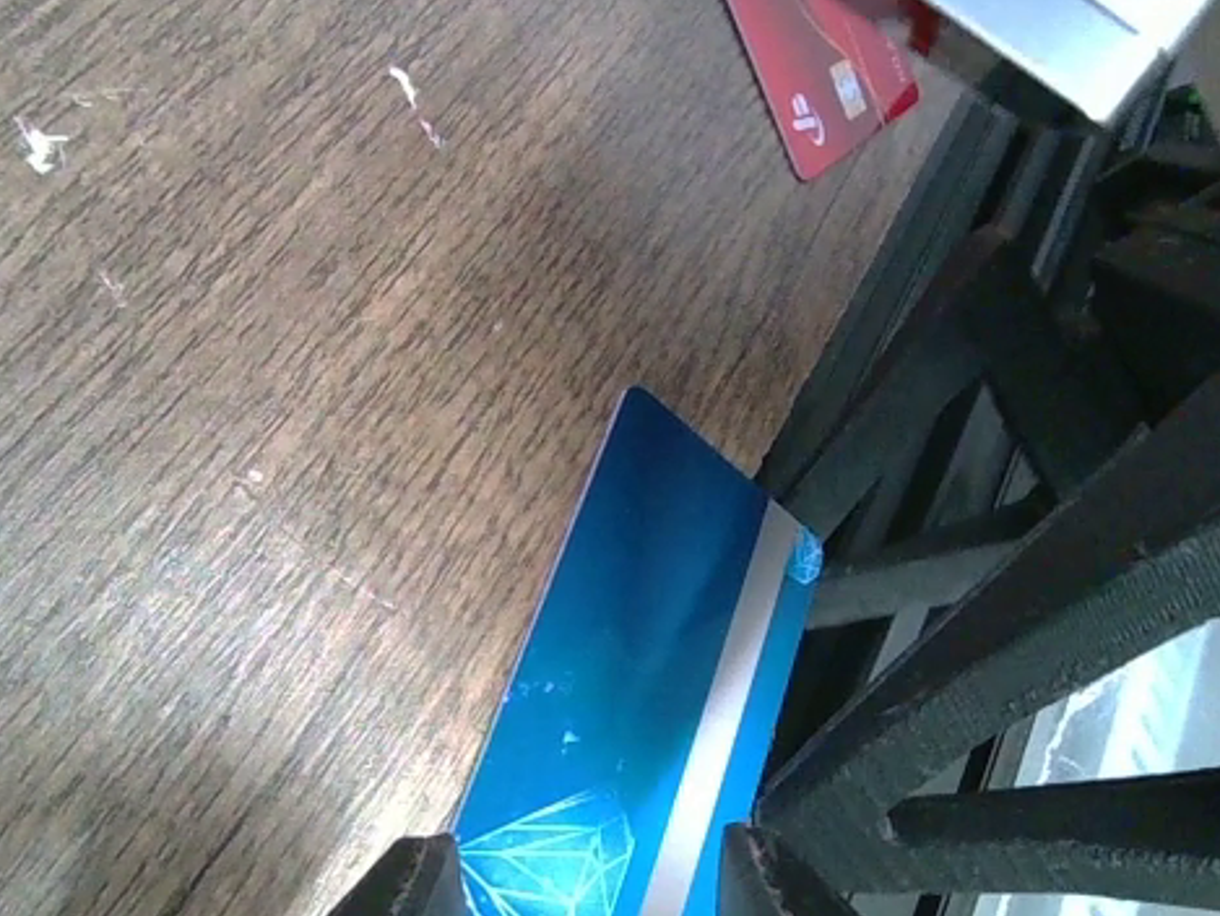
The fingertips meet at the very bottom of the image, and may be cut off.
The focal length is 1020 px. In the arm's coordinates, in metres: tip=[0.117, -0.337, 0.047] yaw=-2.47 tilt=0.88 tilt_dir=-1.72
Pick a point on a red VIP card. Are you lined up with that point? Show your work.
Red VIP card: at (831, 74)
Where the gripper would land if lowered straight down: (377, 838)
Gap right in the image ≈ 0.096 m
Gap up in the image ≈ 0.135 m
Image right, in the arm's axes = (cos(yaw), sin(yaw)) = (cos(-2.47), sin(-2.47)) = (-0.783, -0.622)
Image up, in the arm's axes = (-sin(yaw), cos(yaw)) = (0.622, -0.783)
Move = gap right * image right + gap up * image up = 0.096 * (-0.783, -0.622) + 0.135 * (0.622, -0.783) = (0.009, -0.165) m
New position = tip + move = (0.117, -0.337) + (0.009, -0.165) = (0.126, -0.502) m
Distance to move = sqrt(0.009^2 + (-0.165)^2) = 0.165 m
Lined up (within 0.02 m)? 0.165 >= 0.02, so no
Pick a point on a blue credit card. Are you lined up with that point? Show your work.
Blue credit card: at (636, 722)
Where the gripper would land if lowered straight down: (377, 838)
Gap right in the image ≈ 0.044 m
Gap up in the image ≈ 0.011 m
Image right, in the arm's axes = (cos(yaw), sin(yaw)) = (cos(-2.47), sin(-2.47)) = (-0.783, -0.622)
Image up, in the arm's axes = (-sin(yaw), cos(yaw)) = (0.622, -0.783)
Move = gap right * image right + gap up * image up = 0.044 * (-0.783, -0.622) + 0.011 * (0.622, -0.783) = (-0.028, -0.036) m
New position = tip + move = (0.117, -0.337) + (-0.028, -0.036) = (0.089, -0.373) m
Distance to move = sqrt((-0.028)^2 + (-0.036)^2) = 0.046 m
Lined up (within 0.02 m)? 0.046 >= 0.02, so no
